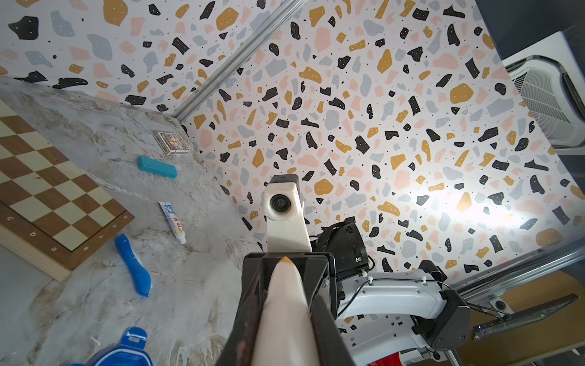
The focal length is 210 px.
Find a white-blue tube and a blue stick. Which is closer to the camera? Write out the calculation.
White-blue tube: at (173, 218), depth ≈ 46.0 cm
Blue stick: at (133, 266), depth ≈ 34.3 cm
Depths: 34.3 < 46.0
Answer: blue stick
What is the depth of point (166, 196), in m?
0.493
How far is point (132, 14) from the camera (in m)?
0.399
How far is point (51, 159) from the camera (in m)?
0.304
